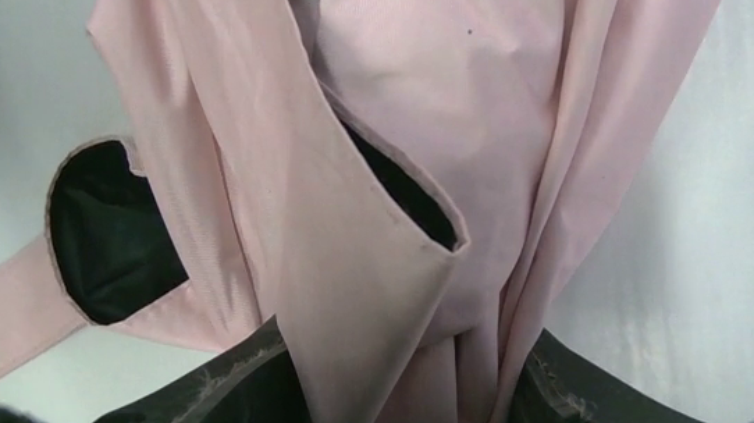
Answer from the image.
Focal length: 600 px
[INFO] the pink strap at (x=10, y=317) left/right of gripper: Left.
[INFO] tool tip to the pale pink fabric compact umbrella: 81 mm.
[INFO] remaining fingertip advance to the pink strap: 22 mm.
